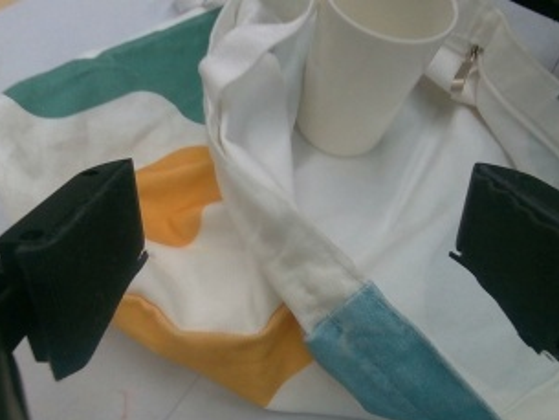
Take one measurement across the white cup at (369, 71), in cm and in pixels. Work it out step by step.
Real span ≈ 6.0 cm
Edge pixels: (309, 58), (414, 82)
Span in the image = √((414 - 309)² + (82 - 58)²) = 108 px
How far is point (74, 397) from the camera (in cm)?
18.4
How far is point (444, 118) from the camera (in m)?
0.289
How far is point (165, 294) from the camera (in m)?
0.210
